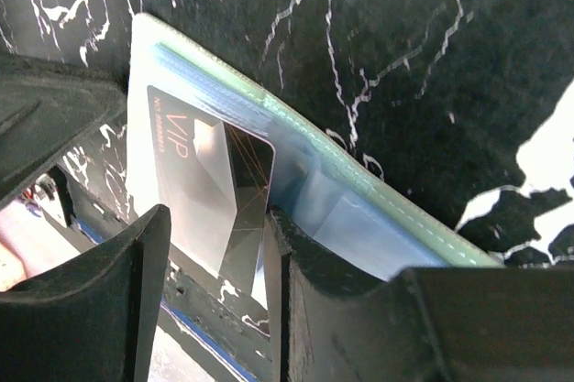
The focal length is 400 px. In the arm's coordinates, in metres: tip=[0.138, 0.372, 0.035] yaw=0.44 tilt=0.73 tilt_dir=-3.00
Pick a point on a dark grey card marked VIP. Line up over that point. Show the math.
Dark grey card marked VIP: pixel (212, 172)
Where the gripper would land: (218, 209)
Offset right in the image ≈ -0.004 m
Offset up in the image ≈ 0.016 m
Image right, in the arm's axes = (cos(yaw), sin(yaw)) = (cos(0.44), sin(0.44)) = (0.905, 0.426)
Image up, in the arm's axes = (-sin(yaw), cos(yaw)) = (-0.426, 0.905)
Move = offset right * image right + offset up * image up = -0.004 * (0.905, 0.426) + 0.016 * (-0.426, 0.905) = (-0.010, 0.013) m
New position = tip + move = (0.138, 0.372) + (-0.010, 0.013) = (0.128, 0.385) m
Distance to move = sqrt((-0.010)^2 + 0.013^2) = 0.016 m
Lined up to begin with (within 0.02 m)? 0.016 < 0.02, so yes
